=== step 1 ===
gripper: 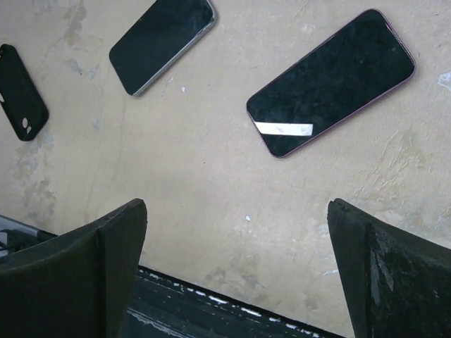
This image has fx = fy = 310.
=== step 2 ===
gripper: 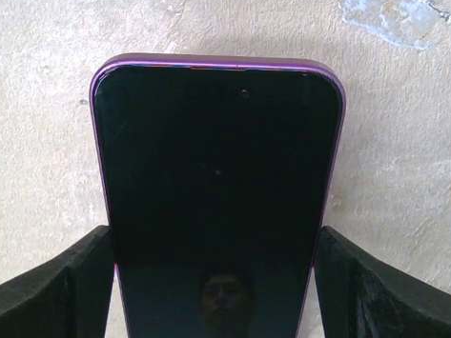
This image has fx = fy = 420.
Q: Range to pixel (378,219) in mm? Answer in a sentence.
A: That's 164 mm.
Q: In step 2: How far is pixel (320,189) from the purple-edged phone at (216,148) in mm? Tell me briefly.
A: Just about 35 mm.
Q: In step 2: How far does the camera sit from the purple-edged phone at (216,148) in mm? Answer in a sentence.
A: The purple-edged phone at (216,148) sits about 123 mm away.
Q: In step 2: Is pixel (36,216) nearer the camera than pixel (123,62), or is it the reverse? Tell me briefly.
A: Pixel (123,62), by the look of it.
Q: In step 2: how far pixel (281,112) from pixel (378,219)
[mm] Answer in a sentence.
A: My estimate is 74 mm.
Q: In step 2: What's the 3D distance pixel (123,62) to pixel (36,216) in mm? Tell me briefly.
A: Looks like 107 mm.
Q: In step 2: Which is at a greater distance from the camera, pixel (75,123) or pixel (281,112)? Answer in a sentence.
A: Pixel (75,123) is further.
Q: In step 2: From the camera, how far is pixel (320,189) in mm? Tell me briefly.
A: 129 mm from the camera.
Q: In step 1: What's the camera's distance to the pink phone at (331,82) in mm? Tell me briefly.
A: Maybe 271 mm.
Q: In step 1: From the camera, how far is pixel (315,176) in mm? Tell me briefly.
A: About 292 mm from the camera.
